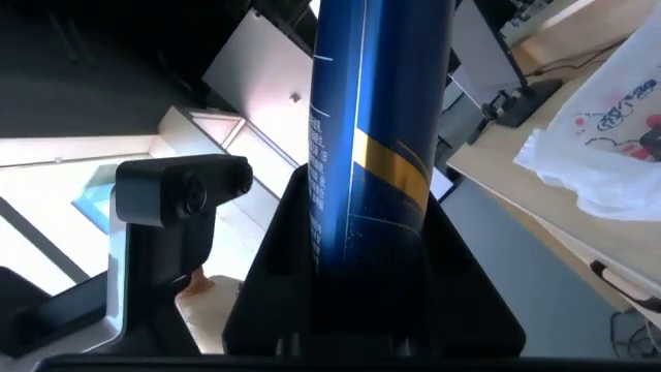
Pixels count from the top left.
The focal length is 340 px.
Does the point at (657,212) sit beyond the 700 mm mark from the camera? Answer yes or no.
no
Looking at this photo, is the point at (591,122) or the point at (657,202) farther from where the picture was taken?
the point at (591,122)
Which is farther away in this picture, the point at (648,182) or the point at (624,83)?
the point at (624,83)
